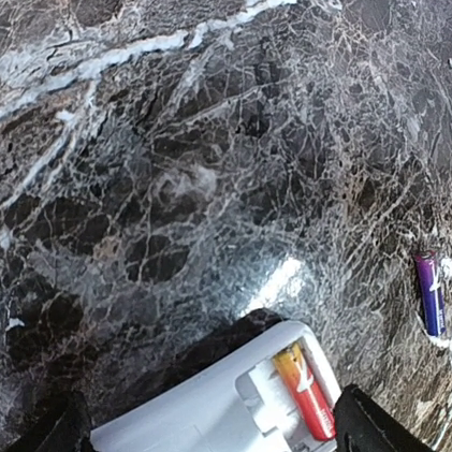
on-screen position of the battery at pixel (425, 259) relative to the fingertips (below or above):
above
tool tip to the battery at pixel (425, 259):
0.12 m
